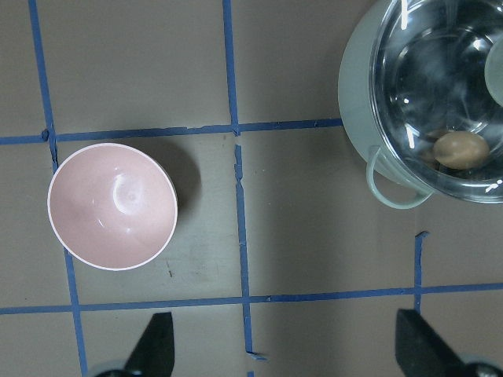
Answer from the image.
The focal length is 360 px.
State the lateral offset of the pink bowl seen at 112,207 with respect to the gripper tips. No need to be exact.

Left 20 centimeters.

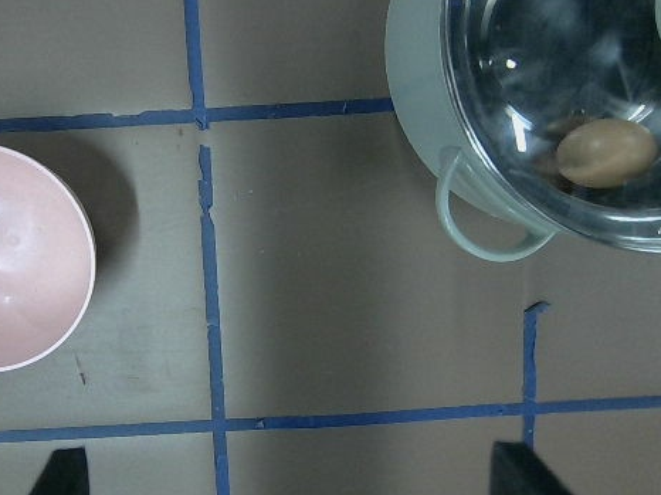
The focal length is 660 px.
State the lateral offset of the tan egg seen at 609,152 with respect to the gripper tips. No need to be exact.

Right 19 centimeters.

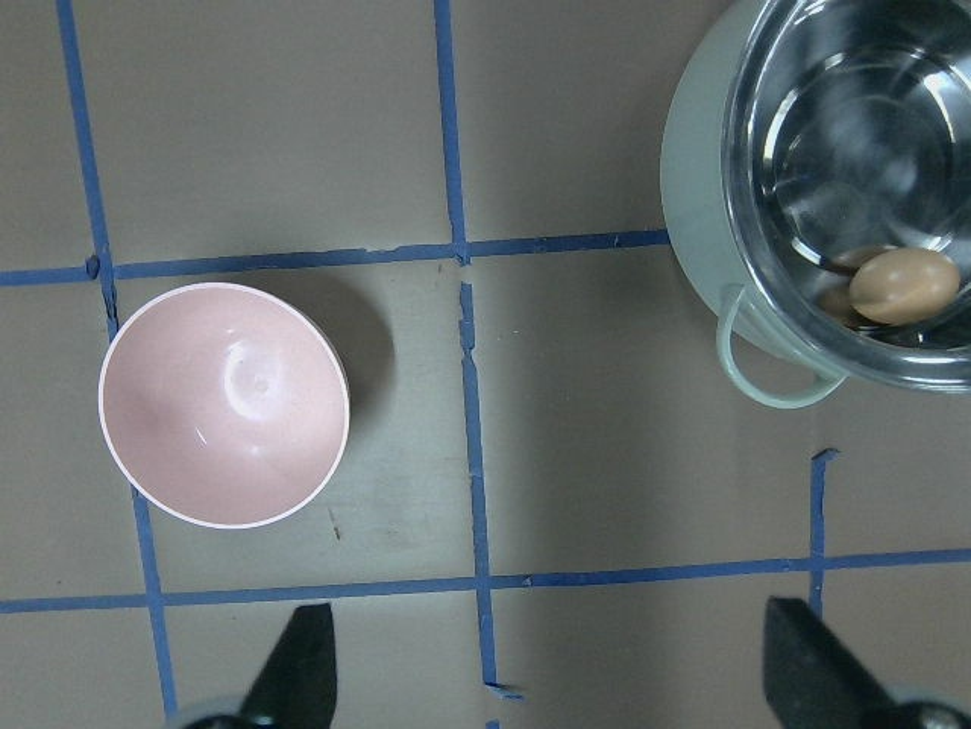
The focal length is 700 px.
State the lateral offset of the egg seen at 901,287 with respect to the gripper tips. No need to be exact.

Right 19 centimeters.

